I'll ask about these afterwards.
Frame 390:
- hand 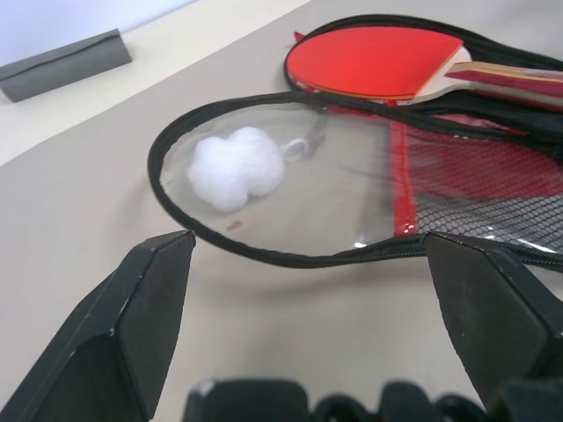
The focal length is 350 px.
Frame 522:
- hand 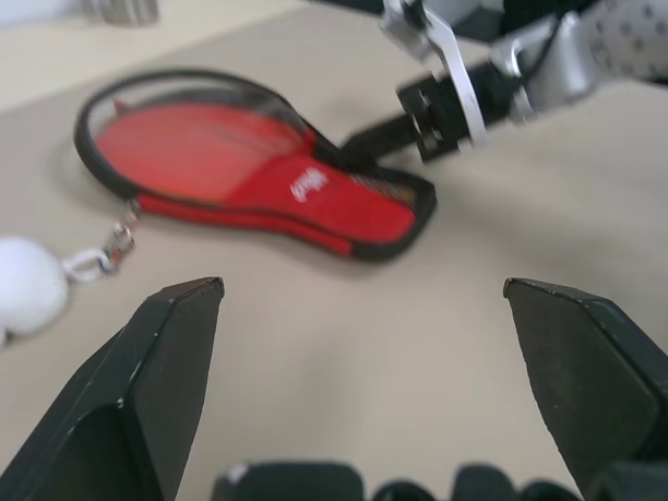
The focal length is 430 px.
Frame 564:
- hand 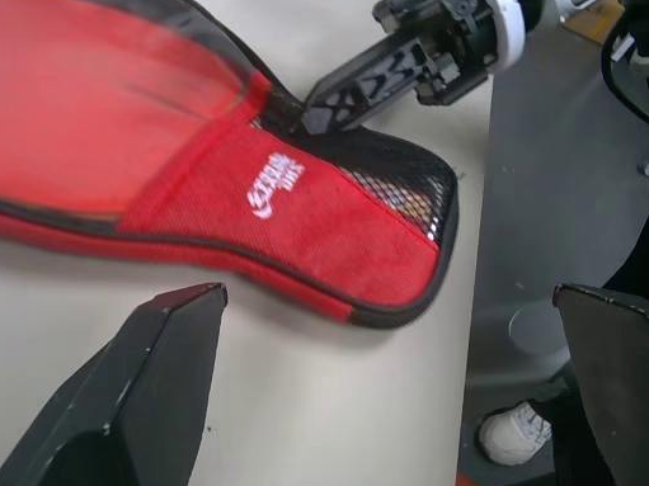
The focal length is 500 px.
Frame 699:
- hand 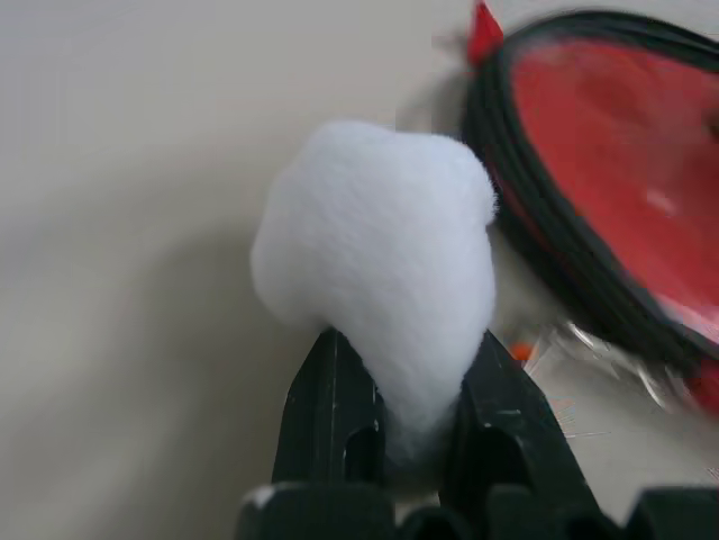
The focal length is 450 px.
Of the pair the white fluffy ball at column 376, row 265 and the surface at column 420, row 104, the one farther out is the surface at column 420, row 104.
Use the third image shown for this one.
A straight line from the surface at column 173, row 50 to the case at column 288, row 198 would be 10.5 cm long.
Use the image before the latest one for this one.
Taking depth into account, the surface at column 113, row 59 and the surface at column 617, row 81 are 29.9 cm apart.
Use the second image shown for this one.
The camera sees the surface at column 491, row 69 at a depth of 28.8 cm.
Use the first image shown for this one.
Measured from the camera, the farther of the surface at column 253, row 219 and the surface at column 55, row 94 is the surface at column 55, row 94.
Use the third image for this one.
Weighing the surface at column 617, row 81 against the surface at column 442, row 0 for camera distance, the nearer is the surface at column 442, row 0.
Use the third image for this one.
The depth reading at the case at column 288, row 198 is 20.5 cm.
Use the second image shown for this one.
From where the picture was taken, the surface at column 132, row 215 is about 28.1 cm away.
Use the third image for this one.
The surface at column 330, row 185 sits 21.4 cm from the camera.
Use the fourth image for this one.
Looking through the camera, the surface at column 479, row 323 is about 6.5 cm away.
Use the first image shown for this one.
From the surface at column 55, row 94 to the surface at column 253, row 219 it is 38.3 cm.
